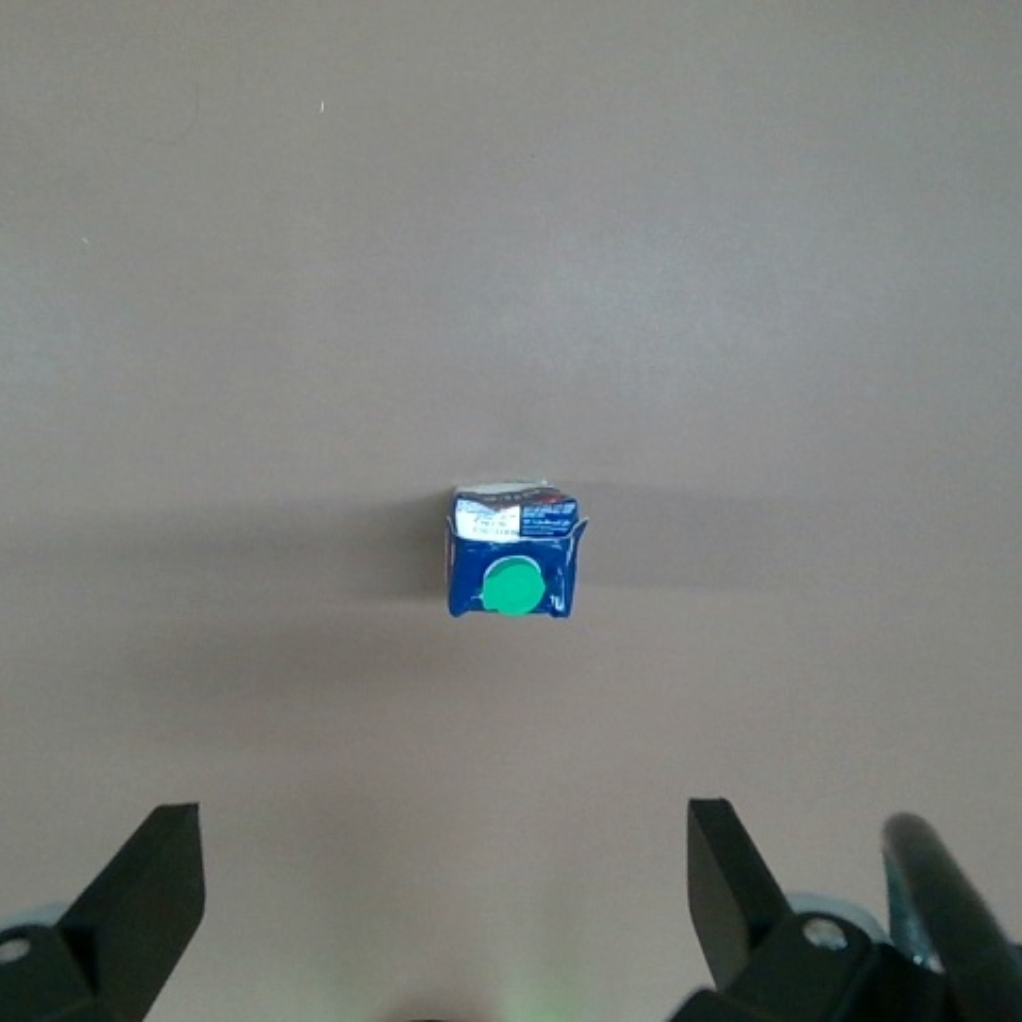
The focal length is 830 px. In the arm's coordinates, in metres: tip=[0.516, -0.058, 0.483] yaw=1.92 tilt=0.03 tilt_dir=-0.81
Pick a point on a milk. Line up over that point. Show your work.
Milk: at (514, 552)
Going straight down, the gripper lands at: (489, 557)
Offset right in the picture ≈ 0.014 m
Offset up in the picture ≈ 0.002 m
Picture right, in the arm's axes = (cos(yaw), sin(yaw)) = (cos(1.92), sin(1.92)) = (-0.342, 0.940)
Picture up, in the arm's axes = (-sin(yaw), cos(yaw)) = (-0.940, -0.342)
Move = offset right × picture right + offset up × picture up = 0.014 × (-0.342, 0.940) + 0.002 × (-0.940, -0.342) = (-0.007, 0.012) m
Target = tip + move = (0.516, -0.058) + (-0.007, 0.012) = (0.509, -0.046) m
Length of the move = √((-0.007)² + 0.012²) = 0.014 m
Already lined up (within 0.02 m)? 0.014 < 0.02, so yes
